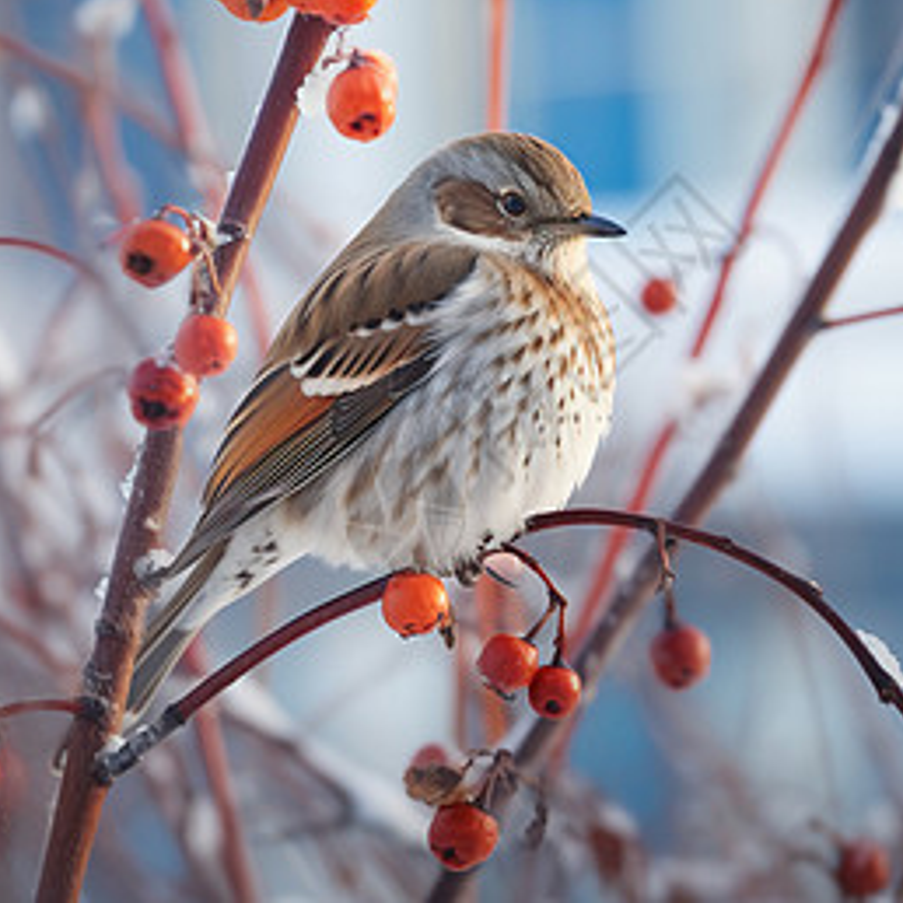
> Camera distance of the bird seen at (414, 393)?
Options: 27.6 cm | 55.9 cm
55.9 cm
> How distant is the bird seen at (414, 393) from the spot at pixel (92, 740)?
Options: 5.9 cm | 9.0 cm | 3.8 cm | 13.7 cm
13.7 cm
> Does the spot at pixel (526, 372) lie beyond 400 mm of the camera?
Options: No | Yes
Yes
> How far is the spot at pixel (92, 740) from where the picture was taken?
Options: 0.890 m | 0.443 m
0.443 m
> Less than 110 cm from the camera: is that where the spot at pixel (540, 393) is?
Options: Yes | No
Yes
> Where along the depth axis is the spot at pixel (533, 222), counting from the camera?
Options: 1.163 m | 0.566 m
0.566 m
